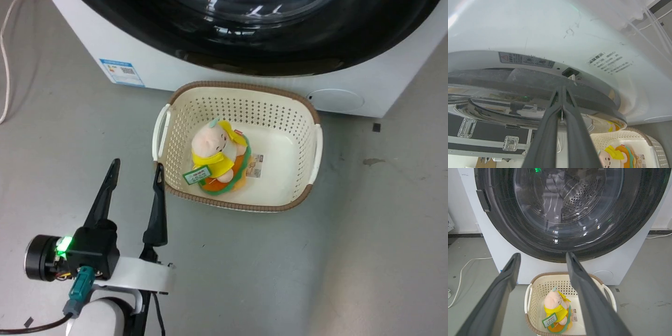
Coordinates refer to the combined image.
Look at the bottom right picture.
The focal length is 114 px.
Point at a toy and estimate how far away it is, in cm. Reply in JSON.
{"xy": [554, 305], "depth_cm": 39.4}
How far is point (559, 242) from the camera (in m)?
0.400
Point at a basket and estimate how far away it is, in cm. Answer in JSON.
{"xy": [542, 275], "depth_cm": 49.3}
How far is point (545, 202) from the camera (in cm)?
38.5
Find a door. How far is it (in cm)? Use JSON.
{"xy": [510, 226], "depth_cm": 36.3}
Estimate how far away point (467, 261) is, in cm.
83.8
